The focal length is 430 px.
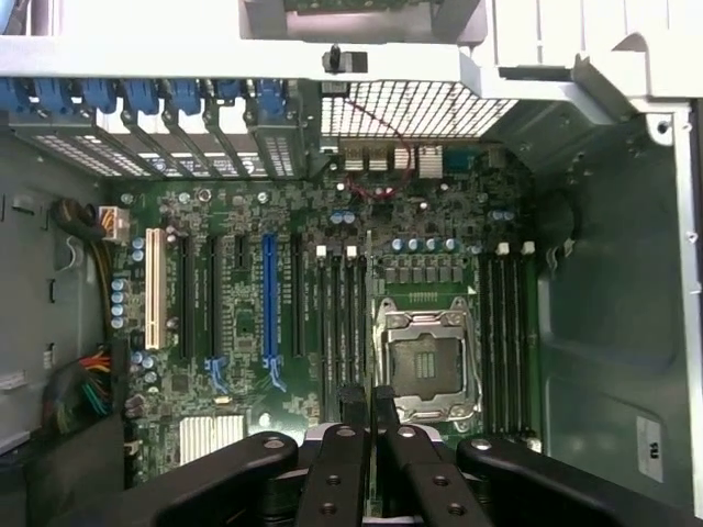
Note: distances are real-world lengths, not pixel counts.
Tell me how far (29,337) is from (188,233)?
0.122 meters

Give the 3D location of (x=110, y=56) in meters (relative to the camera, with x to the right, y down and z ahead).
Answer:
(-0.099, -0.087, 0.176)

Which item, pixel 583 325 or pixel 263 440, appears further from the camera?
pixel 583 325

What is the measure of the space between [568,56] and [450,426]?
332mm

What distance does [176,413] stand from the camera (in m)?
0.316

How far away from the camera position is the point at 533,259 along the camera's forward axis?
340mm

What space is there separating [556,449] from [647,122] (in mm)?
237

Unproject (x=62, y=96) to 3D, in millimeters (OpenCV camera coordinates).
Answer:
(-137, -82, 203)

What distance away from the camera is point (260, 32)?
34.0cm

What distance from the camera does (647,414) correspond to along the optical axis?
226 mm

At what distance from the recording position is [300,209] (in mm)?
331

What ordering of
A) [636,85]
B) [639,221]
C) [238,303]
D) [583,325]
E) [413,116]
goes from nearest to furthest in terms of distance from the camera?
[636,85] < [639,221] < [413,116] < [583,325] < [238,303]

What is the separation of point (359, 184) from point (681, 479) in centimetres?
25.8

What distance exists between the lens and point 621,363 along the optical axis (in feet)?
0.811

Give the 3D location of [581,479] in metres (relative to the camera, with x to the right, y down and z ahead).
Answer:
(0.046, 0.042, 0.086)

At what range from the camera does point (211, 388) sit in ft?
1.046

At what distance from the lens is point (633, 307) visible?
233mm

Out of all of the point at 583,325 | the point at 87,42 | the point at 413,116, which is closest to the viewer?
the point at 87,42

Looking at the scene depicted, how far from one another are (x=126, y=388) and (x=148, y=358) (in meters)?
0.026

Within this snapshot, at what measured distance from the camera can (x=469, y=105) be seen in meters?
0.250

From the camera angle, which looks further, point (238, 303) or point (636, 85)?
point (238, 303)

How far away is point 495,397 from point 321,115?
242 mm

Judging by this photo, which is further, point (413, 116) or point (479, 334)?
point (479, 334)
